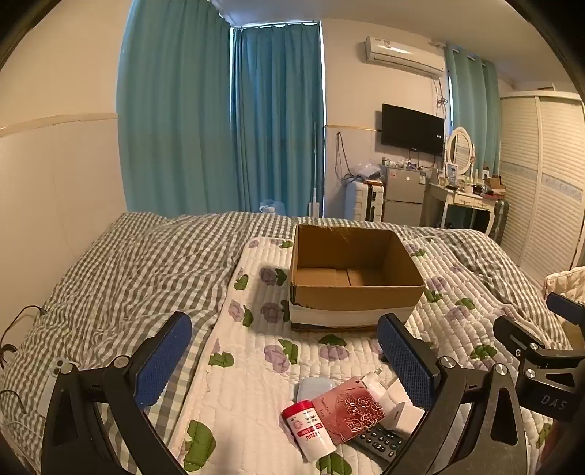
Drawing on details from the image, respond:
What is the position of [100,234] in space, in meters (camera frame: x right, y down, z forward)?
(-0.673, -0.056, 0.625)

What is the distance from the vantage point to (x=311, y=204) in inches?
92.71

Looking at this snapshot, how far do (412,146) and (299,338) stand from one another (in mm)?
2277

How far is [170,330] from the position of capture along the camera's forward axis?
0.276 ft

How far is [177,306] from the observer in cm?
32.0

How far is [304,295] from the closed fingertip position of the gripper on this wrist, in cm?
18.7

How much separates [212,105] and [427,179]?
7.072 feet

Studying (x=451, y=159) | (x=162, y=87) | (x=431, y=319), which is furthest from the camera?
(x=451, y=159)

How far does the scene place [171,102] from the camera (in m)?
1.008

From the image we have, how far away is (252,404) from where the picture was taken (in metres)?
0.196

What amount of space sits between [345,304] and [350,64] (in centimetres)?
242.3

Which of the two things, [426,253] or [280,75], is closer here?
[426,253]

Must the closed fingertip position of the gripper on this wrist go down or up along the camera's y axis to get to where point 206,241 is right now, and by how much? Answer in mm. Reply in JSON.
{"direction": "up", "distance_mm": 56}

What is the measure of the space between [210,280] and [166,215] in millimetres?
1001

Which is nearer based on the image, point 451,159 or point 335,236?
point 335,236

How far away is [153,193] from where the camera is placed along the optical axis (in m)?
1.043

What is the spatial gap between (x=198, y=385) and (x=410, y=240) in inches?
24.48

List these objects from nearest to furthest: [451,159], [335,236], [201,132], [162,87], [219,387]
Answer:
1. [219,387]
2. [335,236]
3. [162,87]
4. [201,132]
5. [451,159]

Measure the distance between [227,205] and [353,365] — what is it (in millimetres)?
1995

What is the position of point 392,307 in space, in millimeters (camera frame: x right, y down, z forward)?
(173, 92, 321)

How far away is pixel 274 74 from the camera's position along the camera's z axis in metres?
1.803

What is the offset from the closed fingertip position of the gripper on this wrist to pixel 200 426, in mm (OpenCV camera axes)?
(-72, 116, 8)

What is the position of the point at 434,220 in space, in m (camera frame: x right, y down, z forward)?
(1.558, -0.309, 1.947)

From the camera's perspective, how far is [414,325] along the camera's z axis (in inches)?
14.52

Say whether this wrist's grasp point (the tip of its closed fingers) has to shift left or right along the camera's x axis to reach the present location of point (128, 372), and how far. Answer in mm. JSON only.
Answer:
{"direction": "left", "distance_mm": 54}

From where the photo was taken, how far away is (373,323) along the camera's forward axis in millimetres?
341

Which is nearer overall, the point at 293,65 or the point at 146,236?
the point at 146,236
